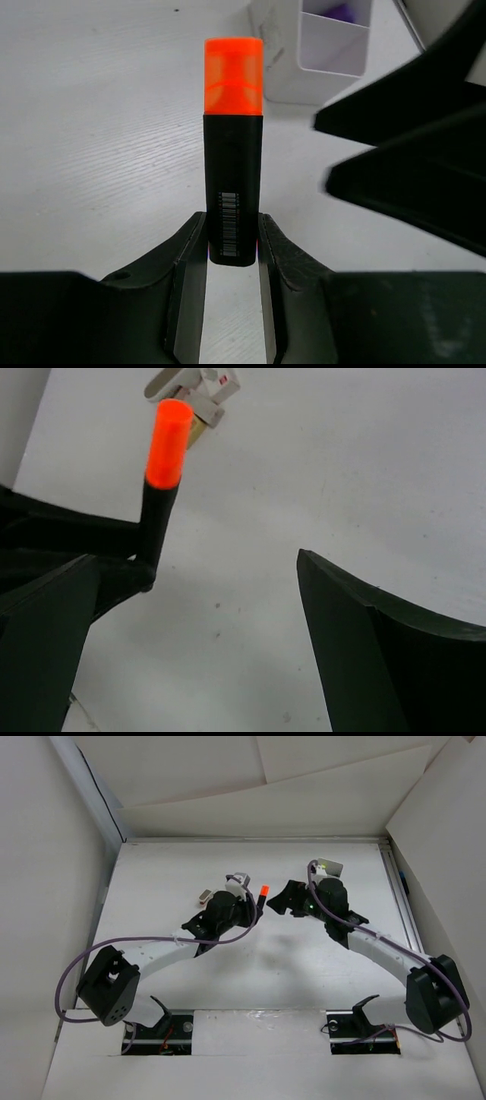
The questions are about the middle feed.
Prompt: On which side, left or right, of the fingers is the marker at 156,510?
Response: Left, that's it.

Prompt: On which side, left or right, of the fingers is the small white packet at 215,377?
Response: Right, that's it.

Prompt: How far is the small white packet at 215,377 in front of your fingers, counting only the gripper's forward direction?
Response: Roughly 26.7 cm.

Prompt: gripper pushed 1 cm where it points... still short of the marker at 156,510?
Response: yep

